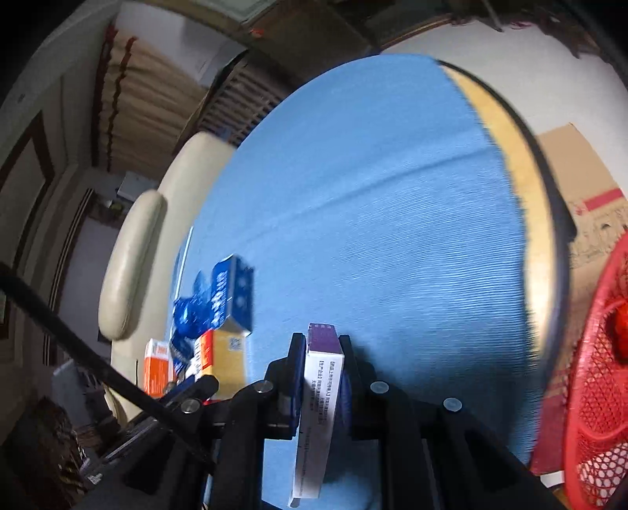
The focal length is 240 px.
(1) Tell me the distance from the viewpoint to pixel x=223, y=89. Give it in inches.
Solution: 54.7 inches
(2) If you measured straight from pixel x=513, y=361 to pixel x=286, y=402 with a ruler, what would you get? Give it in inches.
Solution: 3.9 inches
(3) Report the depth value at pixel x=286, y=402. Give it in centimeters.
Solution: 7.4 centimeters
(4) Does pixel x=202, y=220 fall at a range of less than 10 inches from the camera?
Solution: No
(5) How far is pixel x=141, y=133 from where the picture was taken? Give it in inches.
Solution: 91.2 inches
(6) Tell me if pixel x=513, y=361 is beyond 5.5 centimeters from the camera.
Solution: Yes
